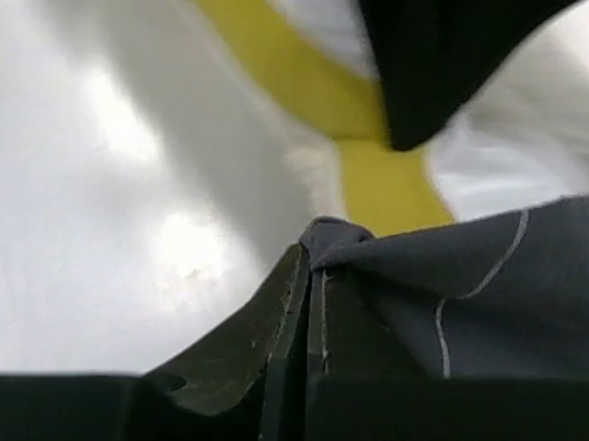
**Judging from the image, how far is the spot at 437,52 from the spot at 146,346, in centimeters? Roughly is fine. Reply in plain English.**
A straight line from the spot at 437,52 to the spot at 146,346 would be 24 cm long.

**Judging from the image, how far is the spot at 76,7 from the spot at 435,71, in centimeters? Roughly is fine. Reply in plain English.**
A straight line from the spot at 76,7 to the spot at 435,71 would be 28 cm long.

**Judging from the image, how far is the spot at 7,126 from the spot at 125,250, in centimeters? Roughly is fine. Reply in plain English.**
A straight line from the spot at 7,126 to the spot at 125,250 would be 10 cm long.

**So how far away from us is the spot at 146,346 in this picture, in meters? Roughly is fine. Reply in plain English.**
The range from the camera to the spot at 146,346 is 0.37 m.

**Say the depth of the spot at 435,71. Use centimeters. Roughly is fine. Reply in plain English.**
From the lens, the spot at 435,71 is about 21 cm away.

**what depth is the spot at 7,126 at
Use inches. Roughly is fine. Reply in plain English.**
In camera coordinates, the spot at 7,126 has a depth of 15 in.

